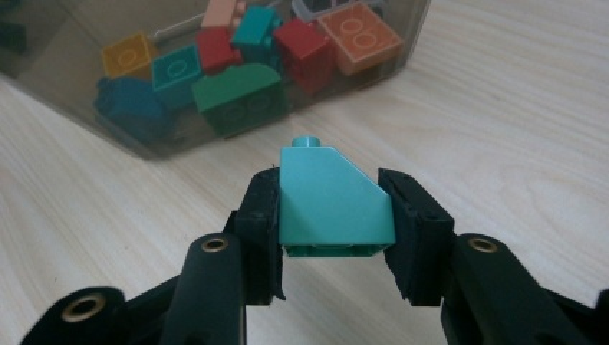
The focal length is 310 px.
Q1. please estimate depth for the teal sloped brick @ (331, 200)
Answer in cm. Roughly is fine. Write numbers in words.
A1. Nine centimetres

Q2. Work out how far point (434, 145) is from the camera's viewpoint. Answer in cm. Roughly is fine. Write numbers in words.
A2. Eighteen centimetres

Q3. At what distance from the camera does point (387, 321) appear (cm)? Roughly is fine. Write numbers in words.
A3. Fourteen centimetres

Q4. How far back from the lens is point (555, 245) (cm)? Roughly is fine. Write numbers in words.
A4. Fourteen centimetres

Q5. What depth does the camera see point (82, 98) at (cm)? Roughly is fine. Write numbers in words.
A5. Fourteen centimetres

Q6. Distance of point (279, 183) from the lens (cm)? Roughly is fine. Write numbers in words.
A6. Nine centimetres

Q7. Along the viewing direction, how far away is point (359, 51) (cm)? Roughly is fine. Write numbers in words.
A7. Seventeen centimetres

